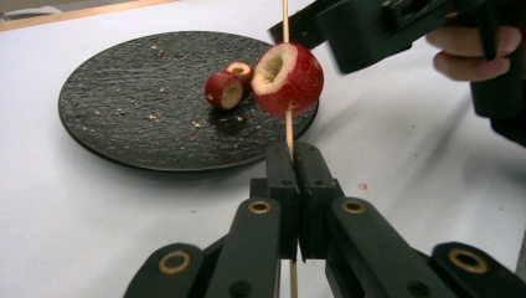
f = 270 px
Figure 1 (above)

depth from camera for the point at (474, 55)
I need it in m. 0.16
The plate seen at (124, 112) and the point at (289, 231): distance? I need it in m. 0.18
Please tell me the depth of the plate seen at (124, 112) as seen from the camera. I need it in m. 0.21
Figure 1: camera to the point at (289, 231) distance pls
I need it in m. 0.08
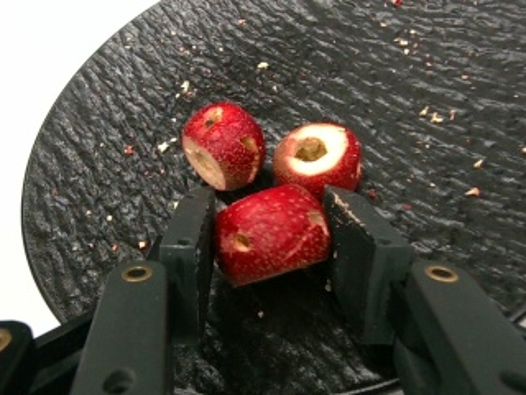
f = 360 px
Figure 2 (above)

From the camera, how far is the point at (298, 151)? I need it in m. 0.10
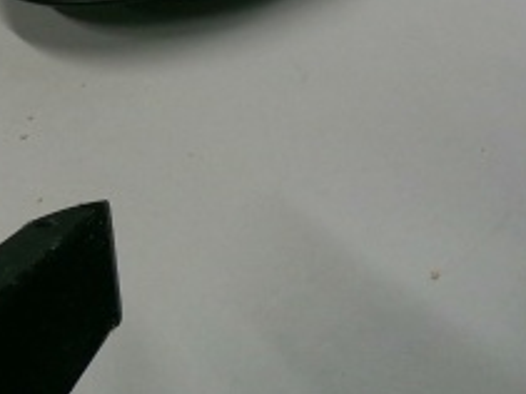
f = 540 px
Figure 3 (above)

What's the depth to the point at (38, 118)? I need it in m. 0.20
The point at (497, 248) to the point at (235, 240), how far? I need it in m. 0.07
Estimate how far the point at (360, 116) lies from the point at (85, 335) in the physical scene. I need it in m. 0.10
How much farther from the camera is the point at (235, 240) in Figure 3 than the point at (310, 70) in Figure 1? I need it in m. 0.03
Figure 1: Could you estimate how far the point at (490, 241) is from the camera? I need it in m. 0.17
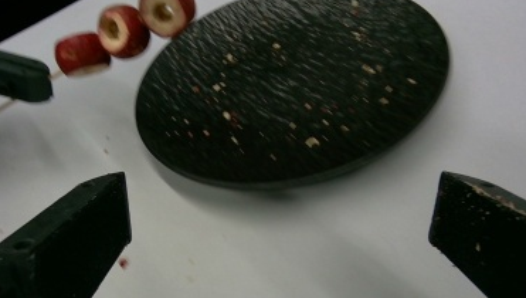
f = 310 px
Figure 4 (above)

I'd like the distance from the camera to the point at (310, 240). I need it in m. 0.15
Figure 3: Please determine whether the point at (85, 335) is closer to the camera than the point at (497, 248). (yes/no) yes
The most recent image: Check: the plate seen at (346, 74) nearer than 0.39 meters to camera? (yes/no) yes
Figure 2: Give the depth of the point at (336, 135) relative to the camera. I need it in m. 0.10
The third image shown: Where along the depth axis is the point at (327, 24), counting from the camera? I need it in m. 0.18
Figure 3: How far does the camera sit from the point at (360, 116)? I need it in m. 0.15
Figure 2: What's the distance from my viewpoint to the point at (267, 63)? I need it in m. 0.17
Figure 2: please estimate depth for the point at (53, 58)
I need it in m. 0.24
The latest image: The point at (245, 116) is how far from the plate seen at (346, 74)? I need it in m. 0.07
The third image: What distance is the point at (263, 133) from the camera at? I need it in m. 0.16
